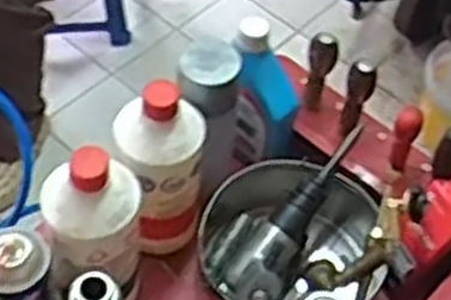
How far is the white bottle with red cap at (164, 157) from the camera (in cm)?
91.9
